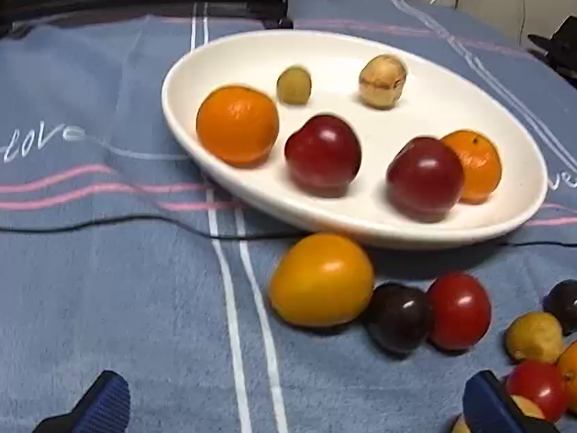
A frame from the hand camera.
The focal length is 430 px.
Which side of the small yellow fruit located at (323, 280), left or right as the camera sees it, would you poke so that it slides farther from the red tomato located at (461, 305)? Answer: Right
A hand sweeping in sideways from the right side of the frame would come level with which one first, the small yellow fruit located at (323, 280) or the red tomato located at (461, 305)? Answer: The red tomato
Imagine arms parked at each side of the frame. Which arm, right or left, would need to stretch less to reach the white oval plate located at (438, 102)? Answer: Right
